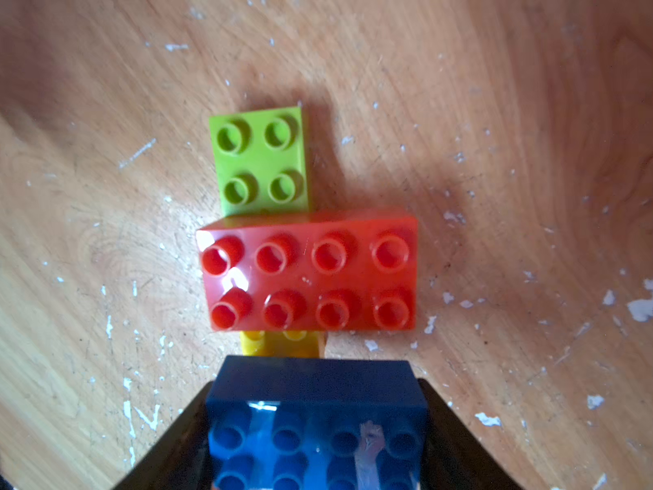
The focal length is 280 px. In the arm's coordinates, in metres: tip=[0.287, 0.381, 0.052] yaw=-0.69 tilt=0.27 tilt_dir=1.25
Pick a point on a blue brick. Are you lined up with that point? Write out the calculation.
Blue brick: pixel (302, 417)
Spot straight below the gripper: (319, 396)
Offset right in the image ≈ -0.002 m
Offset up in the image ≈ 0.012 m (as if seen from straight overhead; perspective puts the point's pixel below the landing spot)
Image right, in the arm's axes = (cos(yaw), sin(yaw)) = (cos(-0.69), sin(-0.69)) = (0.771, -0.637)
Image up, in the arm's axes = (-sin(yaw), cos(yaw)) = (0.637, 0.771)
Move = offset right × image right + offset up × image up = -0.002 × (0.771, -0.637) + 0.012 × (0.637, 0.771) = (0.006, 0.011) m
Goal = tip + move = (0.287, 0.381) + (0.006, 0.011) = (0.293, 0.392) m
Length of the move = √(0.006² + 0.011²) = 0.013 m
Lined up (within 0.02 m)? 0.013 < 0.02, so yes
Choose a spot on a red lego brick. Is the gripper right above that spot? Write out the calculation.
Red lego brick: pixel (302, 271)
Spot straight below the gripper: (319, 396)
Offset right in the image ≈ -0.004 m
Offset up in the image ≈ 0.044 m
Image right, in the arm's axes = (cos(yaw), sin(yaw)) = (cos(-0.69), sin(-0.69)) = (0.771, -0.637)
Image up, in the arm's axes = (-sin(yaw), cos(yaw)) = (0.637, 0.771)
Move = offset right × image right + offset up × image up = -0.004 × (0.771, -0.637) + 0.044 × (0.637, 0.771) = (0.025, 0.036) m
Goal = tip + move = (0.287, 0.381) + (0.025, 0.036) = (0.312, 0.417) m
Length of the move = √(0.025² + 0.036²) = 0.044 m
Lined up (within 0.02 m)? 0.044 ≥ 0.02, so no
